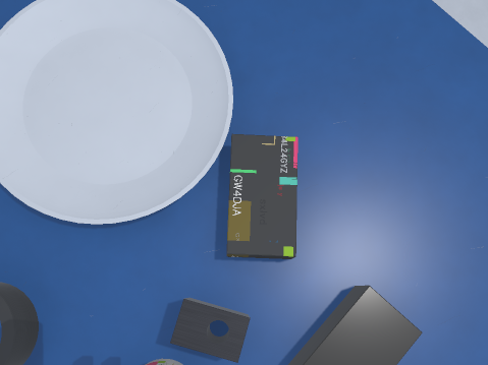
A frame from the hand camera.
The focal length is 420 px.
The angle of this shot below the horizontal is 75 deg.
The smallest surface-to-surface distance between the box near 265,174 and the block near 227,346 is 5 centimeters.
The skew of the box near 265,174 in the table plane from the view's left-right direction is 88 deg.
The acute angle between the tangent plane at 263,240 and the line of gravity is 90 deg.
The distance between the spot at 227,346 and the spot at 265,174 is 17 centimeters.
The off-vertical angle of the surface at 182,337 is 90 deg.
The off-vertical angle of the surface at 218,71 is 65 deg.
